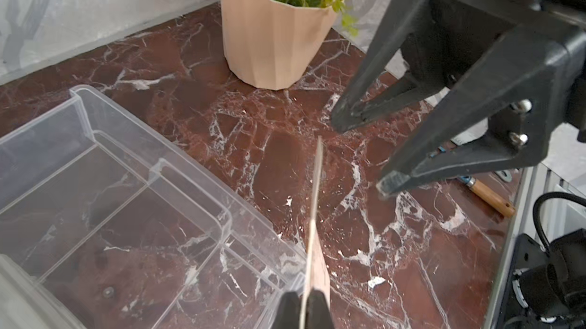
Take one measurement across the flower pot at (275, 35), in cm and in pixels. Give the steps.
Physical size ≈ 17.1 cm
Opposite edges: (221, 13), (330, 8)
Apparent size = sqrt((330 - 221)^2 + (13 - 8)^2) = 109 px
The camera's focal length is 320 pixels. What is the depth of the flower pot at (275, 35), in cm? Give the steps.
Distance from the camera = focal length * physical size / apparent size = 320 * 17.1 / 109 = 50.2 cm
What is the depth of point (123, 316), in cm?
33.7
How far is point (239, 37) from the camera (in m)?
0.498
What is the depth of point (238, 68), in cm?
55.5
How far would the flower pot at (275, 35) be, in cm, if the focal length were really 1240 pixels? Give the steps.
Distance from the camera = focal length * physical size / apparent size = 1240 * 17.1 / 109 = 194.5 cm
